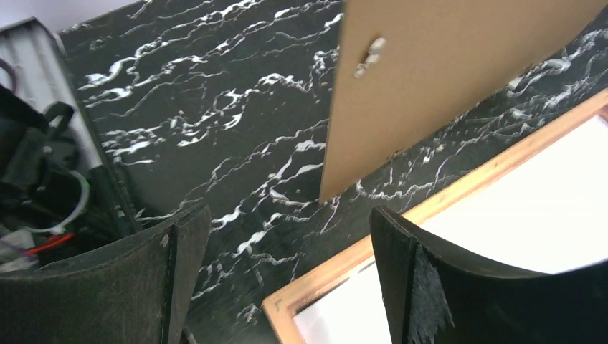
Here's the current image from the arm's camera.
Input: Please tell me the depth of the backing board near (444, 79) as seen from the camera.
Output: That's 24 cm.
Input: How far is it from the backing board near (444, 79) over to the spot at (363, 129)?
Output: roughly 8 cm
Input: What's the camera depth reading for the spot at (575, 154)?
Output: It's 33 cm away.
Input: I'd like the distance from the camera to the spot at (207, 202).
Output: Roughly 31 cm.
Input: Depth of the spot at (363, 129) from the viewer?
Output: It's about 22 cm away.
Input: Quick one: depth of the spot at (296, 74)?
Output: Roughly 39 cm.
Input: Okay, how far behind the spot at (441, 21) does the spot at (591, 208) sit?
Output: Around 13 cm deeper.
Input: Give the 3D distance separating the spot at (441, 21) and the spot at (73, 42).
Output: Approximately 48 cm.
